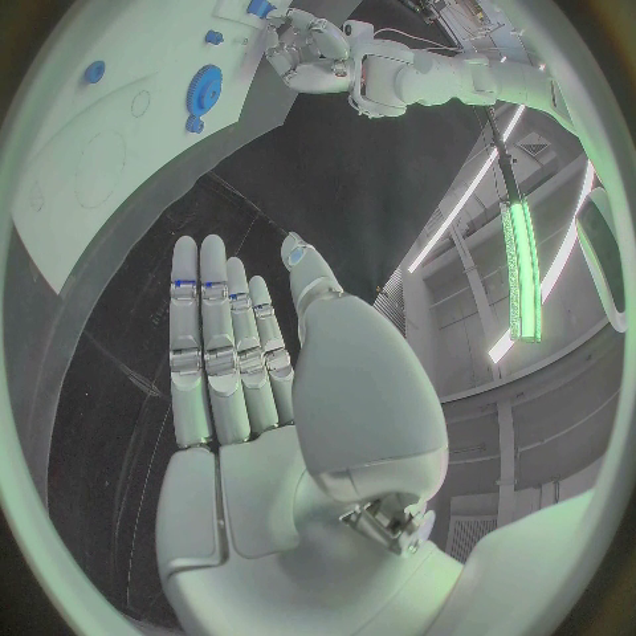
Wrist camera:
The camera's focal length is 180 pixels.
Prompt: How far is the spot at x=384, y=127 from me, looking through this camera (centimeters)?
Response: Maybe 64.4 centimeters.

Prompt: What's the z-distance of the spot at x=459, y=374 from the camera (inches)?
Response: Its depth is about 78.5 inches.

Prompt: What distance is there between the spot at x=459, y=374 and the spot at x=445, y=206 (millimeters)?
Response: They're about 2237 millimeters apart.

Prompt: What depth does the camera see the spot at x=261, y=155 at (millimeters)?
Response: Looks like 702 millimeters.

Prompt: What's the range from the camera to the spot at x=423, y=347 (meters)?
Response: Around 2.088 meters.

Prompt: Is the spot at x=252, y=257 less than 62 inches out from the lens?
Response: yep

